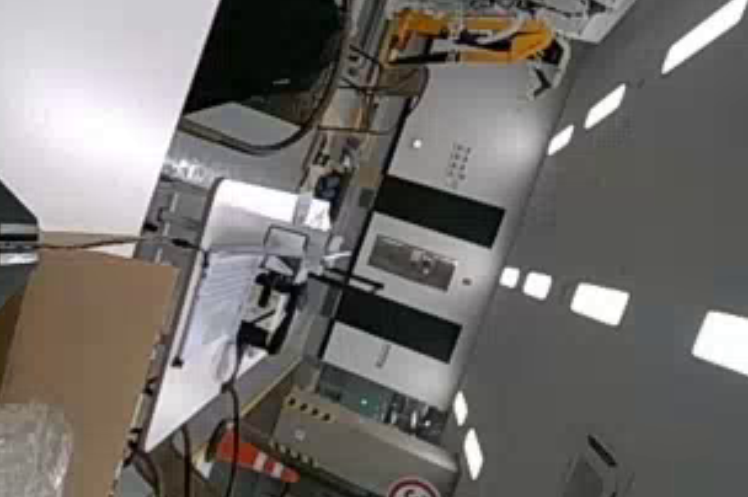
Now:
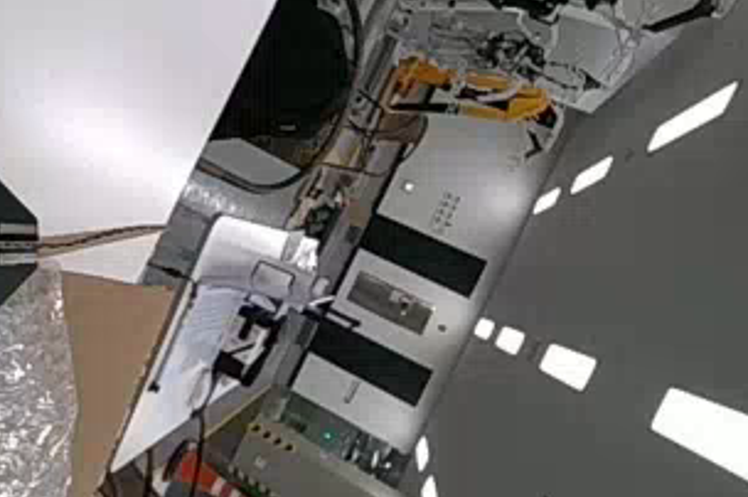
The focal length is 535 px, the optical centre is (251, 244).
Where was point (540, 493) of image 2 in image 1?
[585, 432]
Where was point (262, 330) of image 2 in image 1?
[281, 296]
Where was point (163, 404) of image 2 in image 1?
[190, 380]
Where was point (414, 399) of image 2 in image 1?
[447, 356]
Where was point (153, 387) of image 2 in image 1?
[177, 363]
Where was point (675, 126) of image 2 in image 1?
[688, 43]
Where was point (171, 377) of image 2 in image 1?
[193, 352]
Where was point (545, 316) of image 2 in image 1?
[571, 257]
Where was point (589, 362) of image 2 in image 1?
[620, 297]
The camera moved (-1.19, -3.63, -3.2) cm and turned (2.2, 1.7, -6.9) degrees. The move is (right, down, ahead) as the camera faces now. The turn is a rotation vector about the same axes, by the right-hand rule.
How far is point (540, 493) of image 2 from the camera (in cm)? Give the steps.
In image 1: (585, 432)
Lens distortion: small
Corrected for the turn = (585, 432) rotated by (-2.2, -1.7, 6.9) degrees = (542, 490)
Parallax in y = 490 - 493 = -3 px, too small to triangulate
Estimated depth: about 403.1 cm
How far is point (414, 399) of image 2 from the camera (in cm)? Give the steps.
In image 1: (447, 356)
Lens distortion: small
Corrected for the turn = (447, 356) rotated by (-2.2, -1.7, 6.9) degrees = (415, 398)
Parallax in x = 415 - 414 = 1 px, too small to triangulate
Estimated depth: about 924.8 cm
